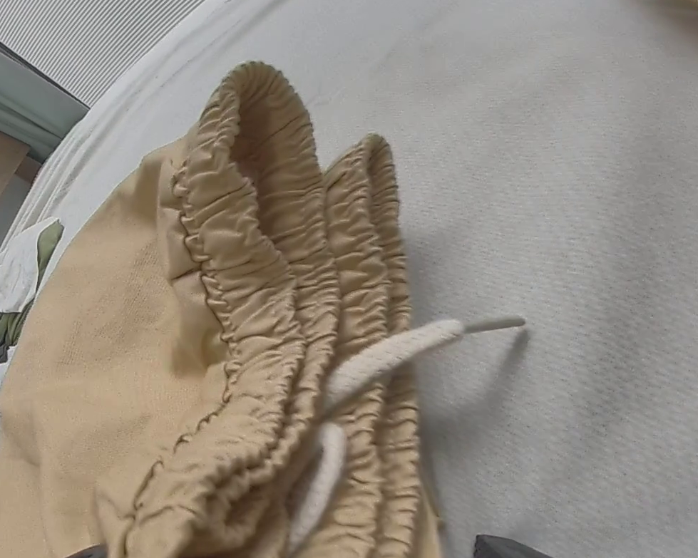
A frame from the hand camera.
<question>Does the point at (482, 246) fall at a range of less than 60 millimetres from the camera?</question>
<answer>No.</answer>
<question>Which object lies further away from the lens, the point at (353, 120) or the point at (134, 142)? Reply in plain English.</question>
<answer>The point at (134, 142), it's more distant.</answer>
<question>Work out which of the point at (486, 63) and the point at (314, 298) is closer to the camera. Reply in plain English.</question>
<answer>The nearer one is the point at (314, 298).</answer>
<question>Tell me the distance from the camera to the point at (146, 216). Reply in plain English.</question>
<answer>Maybe 161 millimetres.</answer>
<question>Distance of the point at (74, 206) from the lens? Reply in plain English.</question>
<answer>The camera is 429 millimetres from the point at (74, 206).</answer>
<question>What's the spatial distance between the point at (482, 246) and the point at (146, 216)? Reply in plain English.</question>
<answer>Approximately 145 millimetres.</answer>
